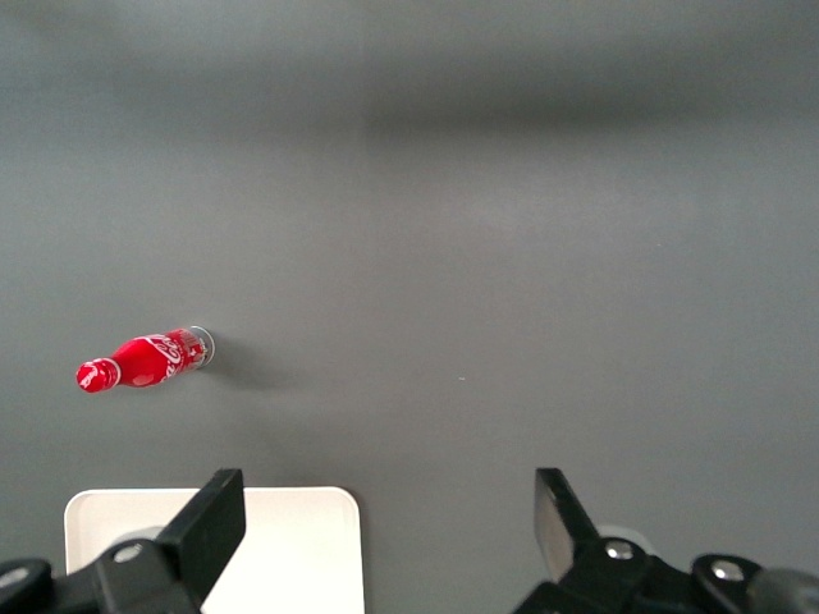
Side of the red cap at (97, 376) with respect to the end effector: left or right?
Should be left.
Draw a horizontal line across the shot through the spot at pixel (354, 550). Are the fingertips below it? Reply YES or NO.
NO.
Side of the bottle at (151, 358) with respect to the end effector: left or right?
Should be left.
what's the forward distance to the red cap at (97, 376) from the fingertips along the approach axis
265 millimeters in the pointing direction.
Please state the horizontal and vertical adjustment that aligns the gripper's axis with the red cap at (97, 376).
The gripper should go 268 millimeters left and 41 millimeters down.
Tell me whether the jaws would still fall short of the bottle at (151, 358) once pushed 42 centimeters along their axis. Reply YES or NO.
NO
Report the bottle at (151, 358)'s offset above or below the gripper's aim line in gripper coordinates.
In the gripper's own frame, the vertical correction needed to align with the bottle at (151, 358) is 41 millimeters down.
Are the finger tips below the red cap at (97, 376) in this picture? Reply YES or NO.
YES.
